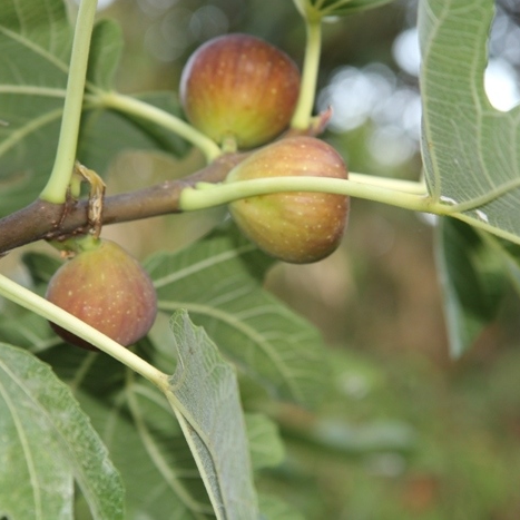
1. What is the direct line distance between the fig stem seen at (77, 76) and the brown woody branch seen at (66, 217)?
Approximately 46 millimeters
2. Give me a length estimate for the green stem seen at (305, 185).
Approximately 81 millimeters
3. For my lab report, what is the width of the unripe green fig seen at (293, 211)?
Approximately 41 millimeters
